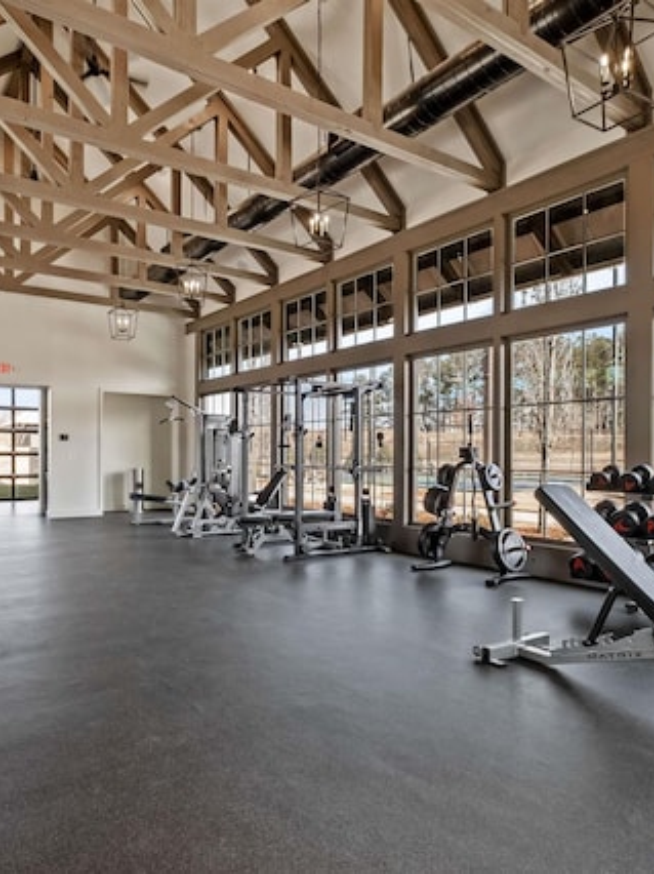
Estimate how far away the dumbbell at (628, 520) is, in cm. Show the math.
Endpoints: (607, 520), (647, 520)
Real size ≈ 30.2 cm
Apparent size = 647 - 607 = 40 px
Focal length ≈ 610 px
Depth = focal length * real size / apparent size = 610 * 30.2 / 40 = 460.6 cm
